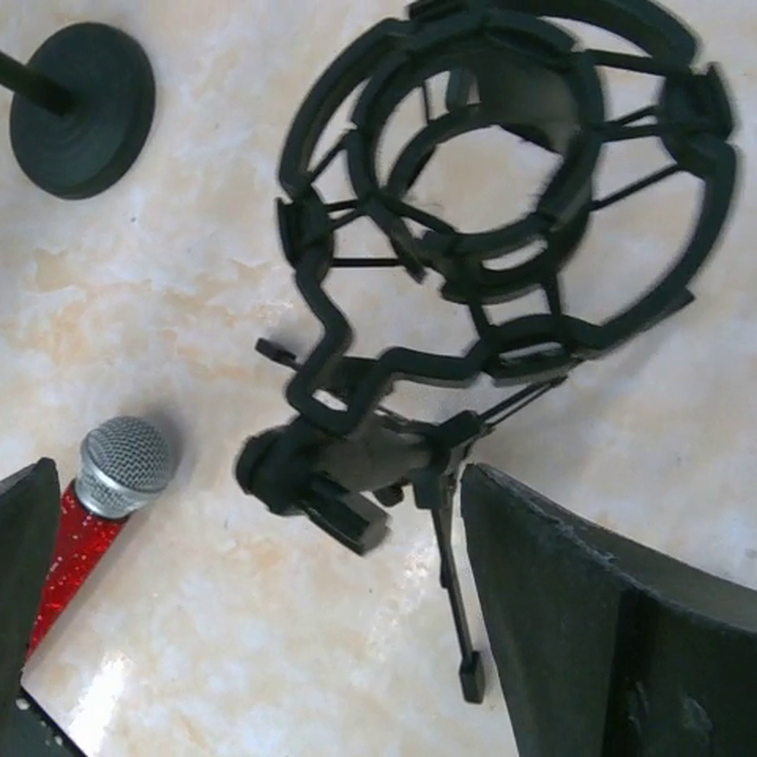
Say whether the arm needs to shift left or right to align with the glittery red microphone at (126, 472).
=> To grasp the glittery red microphone at (126, 472), the jaws have to slide left.
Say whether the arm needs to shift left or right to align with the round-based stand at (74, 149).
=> To grasp the round-based stand at (74, 149), the jaws have to slide left.
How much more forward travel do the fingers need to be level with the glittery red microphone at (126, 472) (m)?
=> For the fingertips to be even with the glittery red microphone at (126, 472), the arm must advance 0.11 meters.
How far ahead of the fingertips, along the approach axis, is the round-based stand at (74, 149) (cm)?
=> The remaining forward travel before the fingers are even with the round-based stand at (74, 149) is 30 centimeters.
